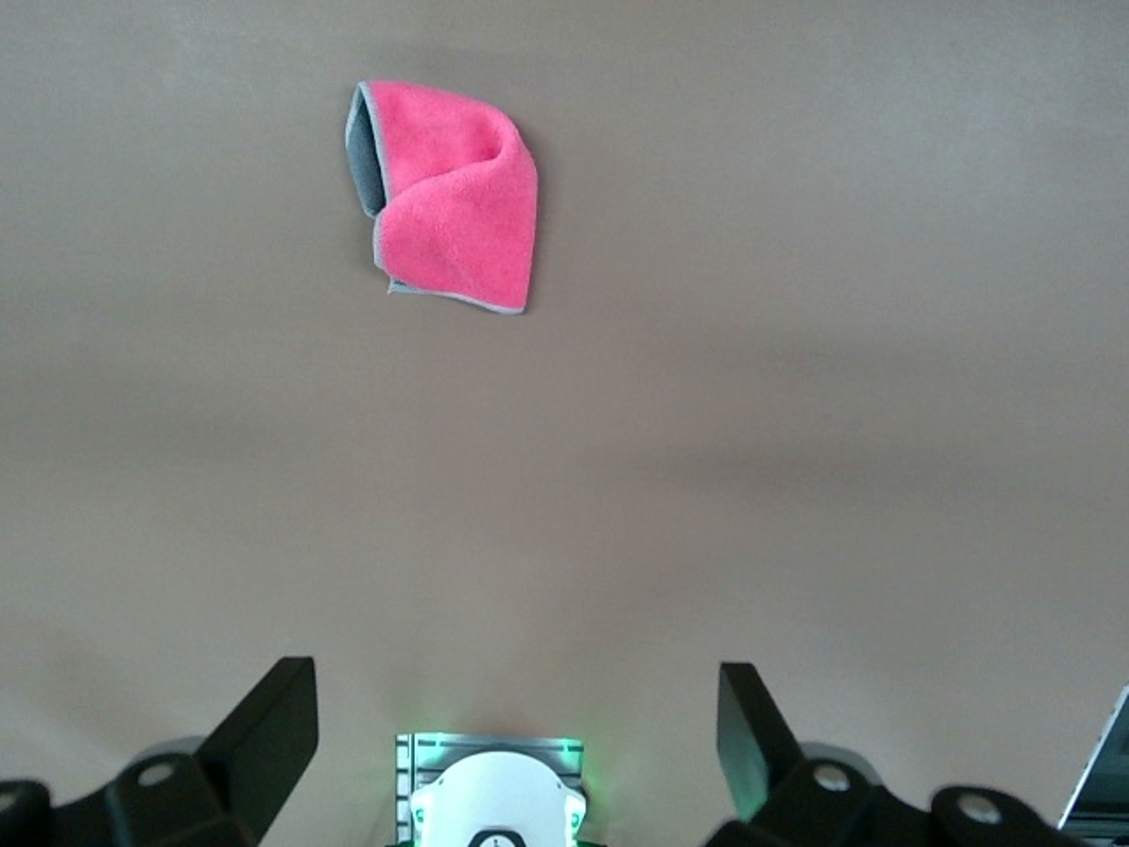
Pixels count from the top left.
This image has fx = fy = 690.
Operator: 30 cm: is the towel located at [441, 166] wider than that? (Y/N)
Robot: N
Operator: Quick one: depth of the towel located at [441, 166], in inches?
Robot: 19.7 in.
